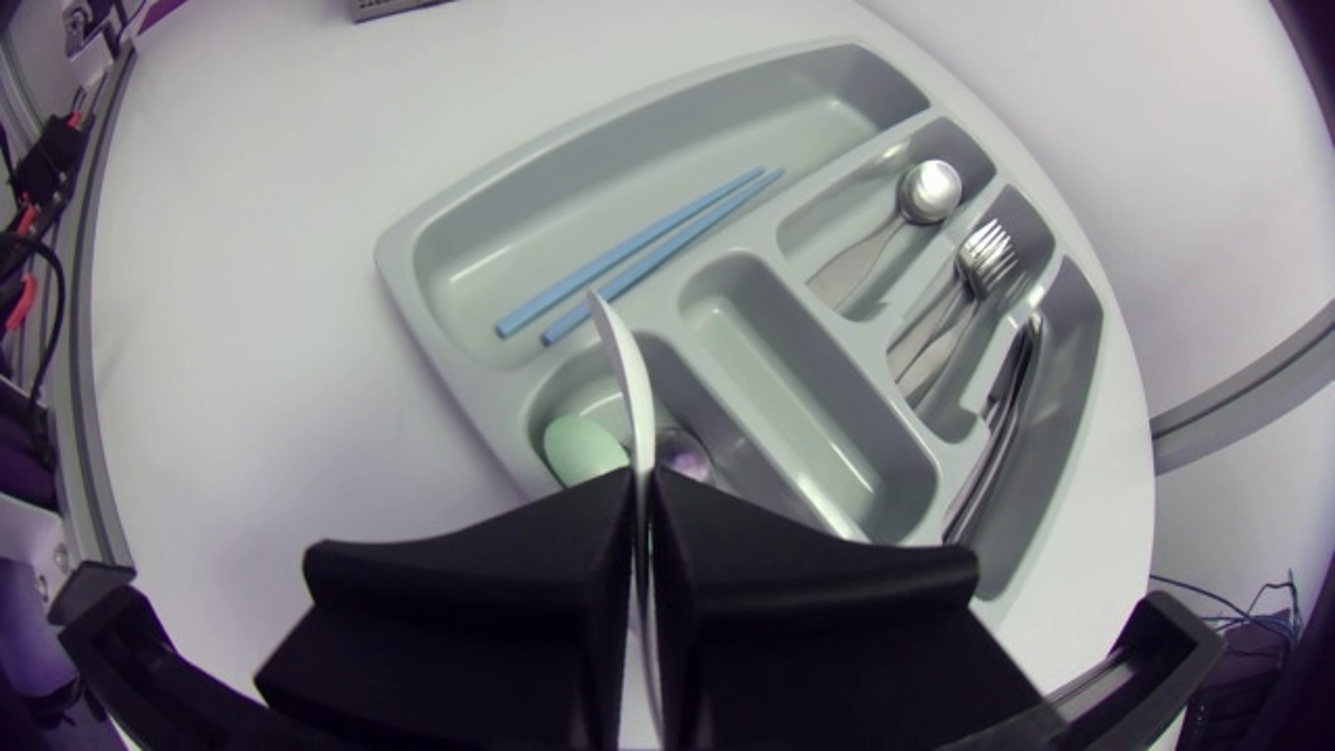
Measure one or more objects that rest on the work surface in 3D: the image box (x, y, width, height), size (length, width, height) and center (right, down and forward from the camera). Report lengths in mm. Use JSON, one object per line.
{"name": "gray cutlery tray", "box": [375, 42, 728, 557], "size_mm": [389, 297, 55], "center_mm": [119, -41, 216]}

